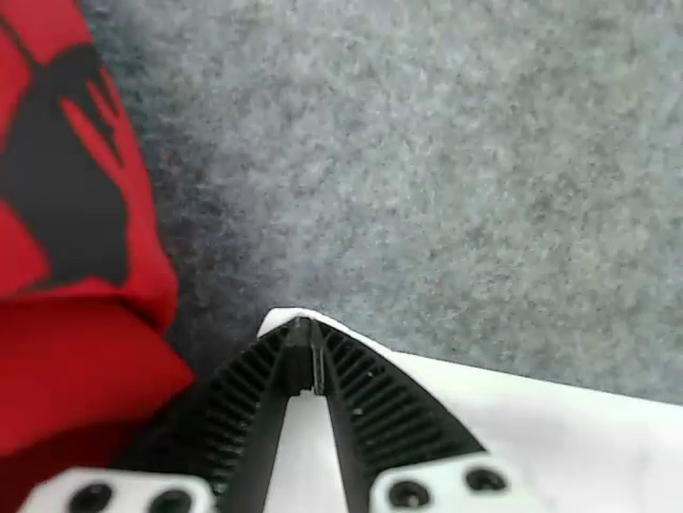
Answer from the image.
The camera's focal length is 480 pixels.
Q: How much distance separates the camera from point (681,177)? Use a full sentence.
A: The z-distance from the camera to point (681,177) is 13.4 centimetres.
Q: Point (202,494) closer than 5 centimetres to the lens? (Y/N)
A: N
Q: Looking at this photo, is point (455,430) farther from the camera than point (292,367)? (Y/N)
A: N
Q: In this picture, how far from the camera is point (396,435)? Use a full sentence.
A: Along the camera's viewing axis, point (396,435) is 8.9 centimetres out.
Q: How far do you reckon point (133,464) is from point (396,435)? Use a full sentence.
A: A string stretched from point (133,464) to point (396,435) would measure 4.6 centimetres.
